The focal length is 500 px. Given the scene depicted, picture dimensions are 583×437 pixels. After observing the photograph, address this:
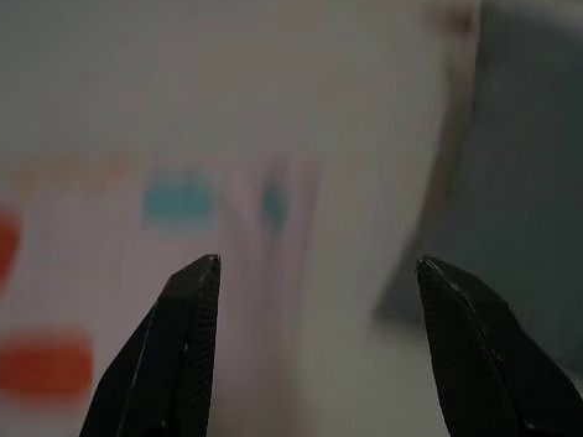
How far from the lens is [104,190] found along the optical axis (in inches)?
14.29

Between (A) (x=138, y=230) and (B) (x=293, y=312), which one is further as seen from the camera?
(B) (x=293, y=312)

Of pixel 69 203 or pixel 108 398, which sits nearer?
pixel 108 398

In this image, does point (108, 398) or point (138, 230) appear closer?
point (108, 398)

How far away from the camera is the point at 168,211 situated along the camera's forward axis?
0.36m

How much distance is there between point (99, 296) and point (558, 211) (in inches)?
14.45

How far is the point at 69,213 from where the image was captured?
0.34 metres

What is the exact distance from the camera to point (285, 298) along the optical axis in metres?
0.44

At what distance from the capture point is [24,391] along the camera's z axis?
0.865ft

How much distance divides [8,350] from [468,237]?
346 millimetres

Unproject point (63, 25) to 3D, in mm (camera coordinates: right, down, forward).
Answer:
(-364, -307, 783)

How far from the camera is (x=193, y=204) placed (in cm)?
37.3

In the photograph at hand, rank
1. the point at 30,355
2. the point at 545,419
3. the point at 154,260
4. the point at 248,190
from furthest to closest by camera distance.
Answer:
1. the point at 248,190
2. the point at 154,260
3. the point at 30,355
4. the point at 545,419

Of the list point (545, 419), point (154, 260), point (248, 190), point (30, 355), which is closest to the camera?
point (545, 419)

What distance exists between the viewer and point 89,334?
286 mm

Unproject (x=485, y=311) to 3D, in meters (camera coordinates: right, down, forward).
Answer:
(0.033, 0.016, 0.087)

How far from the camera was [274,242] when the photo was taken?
1.477ft

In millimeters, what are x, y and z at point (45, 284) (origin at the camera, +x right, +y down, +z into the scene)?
(-150, 40, 301)

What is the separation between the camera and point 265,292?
0.41 m

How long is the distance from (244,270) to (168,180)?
0.296ft

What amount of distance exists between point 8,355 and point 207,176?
0.19 m

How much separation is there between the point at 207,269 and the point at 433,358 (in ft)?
0.17

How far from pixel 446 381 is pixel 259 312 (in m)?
0.30
